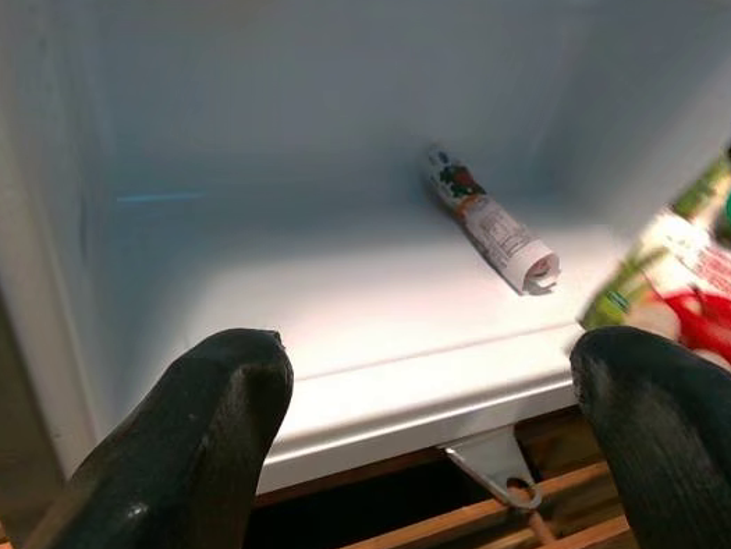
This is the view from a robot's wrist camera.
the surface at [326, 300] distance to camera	32cm
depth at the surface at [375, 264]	35cm
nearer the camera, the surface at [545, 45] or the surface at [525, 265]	the surface at [525, 265]
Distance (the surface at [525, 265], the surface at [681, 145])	13cm
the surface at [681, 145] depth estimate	36cm
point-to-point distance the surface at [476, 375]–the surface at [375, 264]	10cm
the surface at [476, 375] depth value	29cm
